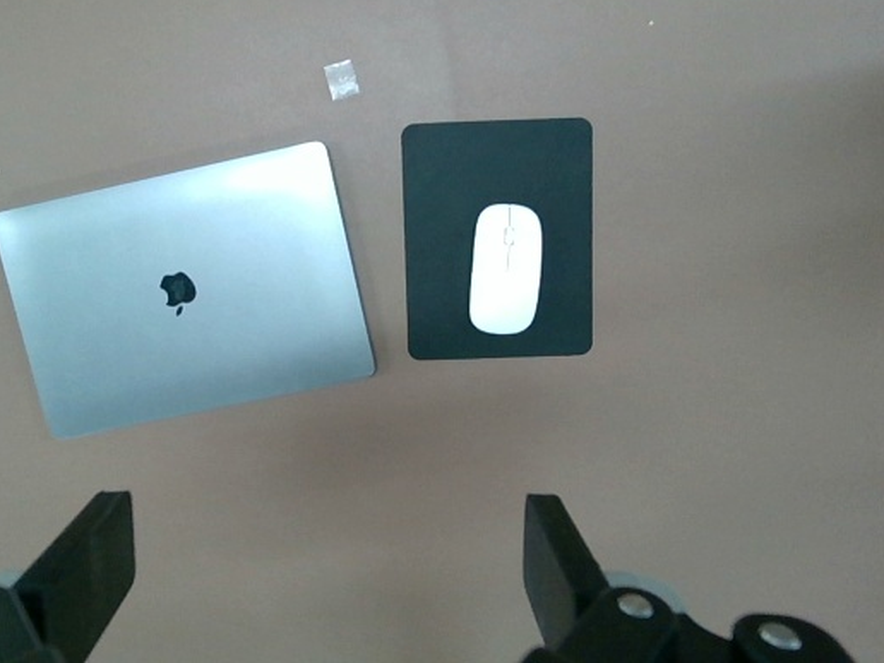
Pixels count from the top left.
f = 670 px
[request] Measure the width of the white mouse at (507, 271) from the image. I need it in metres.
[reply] 0.059 m
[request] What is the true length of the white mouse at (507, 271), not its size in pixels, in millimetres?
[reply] 114 mm
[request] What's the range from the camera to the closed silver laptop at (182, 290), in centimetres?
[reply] 57.9 cm
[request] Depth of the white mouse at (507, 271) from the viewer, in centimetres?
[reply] 57.7 cm
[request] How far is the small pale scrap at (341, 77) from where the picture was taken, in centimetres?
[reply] 56.5 cm
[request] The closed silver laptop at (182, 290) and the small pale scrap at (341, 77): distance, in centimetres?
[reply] 22.9 cm
